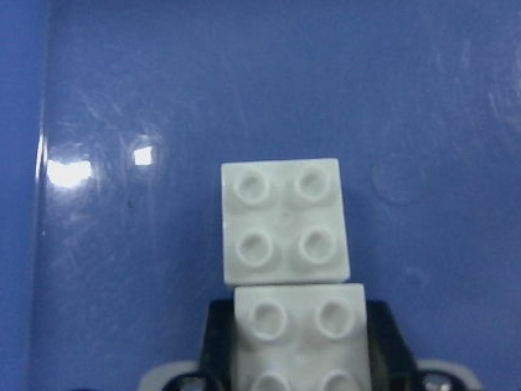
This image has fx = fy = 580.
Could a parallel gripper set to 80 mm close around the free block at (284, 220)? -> Yes
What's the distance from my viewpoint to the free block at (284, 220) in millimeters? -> 152 mm
